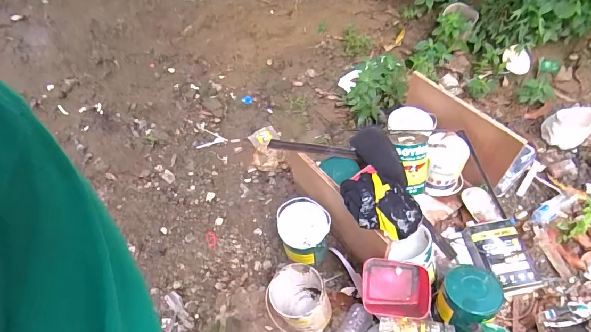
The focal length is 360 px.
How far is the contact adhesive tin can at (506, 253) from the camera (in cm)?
127.8
